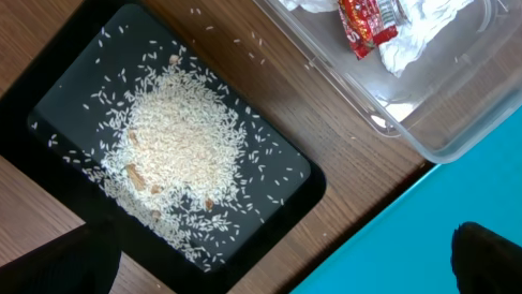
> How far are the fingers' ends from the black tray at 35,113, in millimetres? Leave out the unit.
350
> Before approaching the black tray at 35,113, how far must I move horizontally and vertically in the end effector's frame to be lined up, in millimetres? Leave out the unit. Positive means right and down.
(-249, 78)
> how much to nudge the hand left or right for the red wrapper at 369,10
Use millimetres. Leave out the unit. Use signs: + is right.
74
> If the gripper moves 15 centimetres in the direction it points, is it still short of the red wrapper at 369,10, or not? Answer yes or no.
yes
